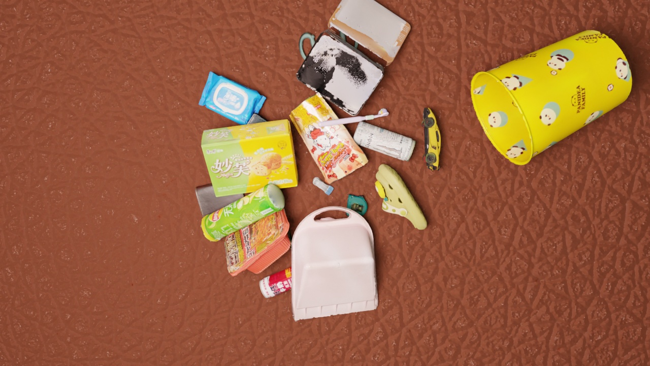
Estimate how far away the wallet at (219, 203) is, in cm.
121.2
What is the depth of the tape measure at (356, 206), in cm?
118.3
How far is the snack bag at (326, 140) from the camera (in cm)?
115.1
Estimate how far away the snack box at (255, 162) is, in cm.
112.5
